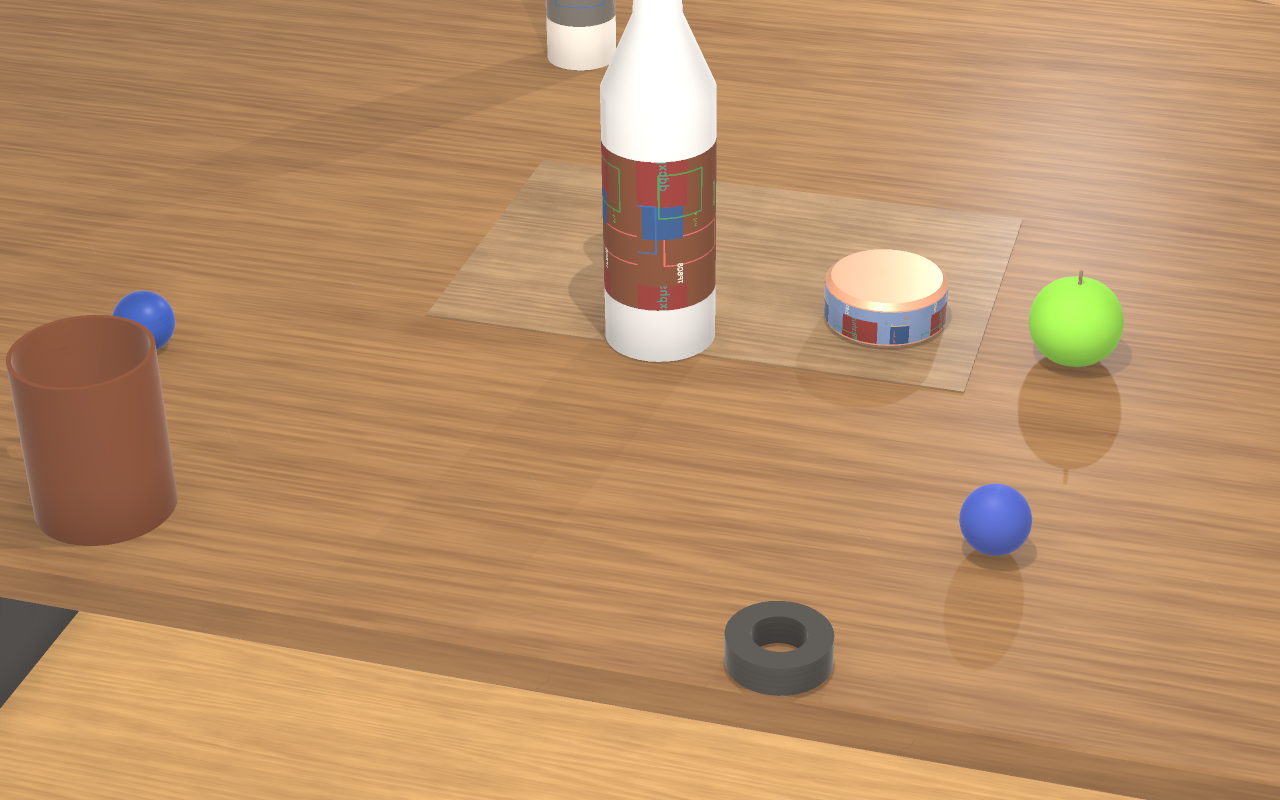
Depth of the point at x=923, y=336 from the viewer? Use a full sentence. The camera sees the point at x=923, y=336 at a depth of 156 centimetres.
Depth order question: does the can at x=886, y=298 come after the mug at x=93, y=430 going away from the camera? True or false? True.
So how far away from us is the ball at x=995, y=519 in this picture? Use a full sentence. The distance from the camera to the ball at x=995, y=519 is 133 centimetres.
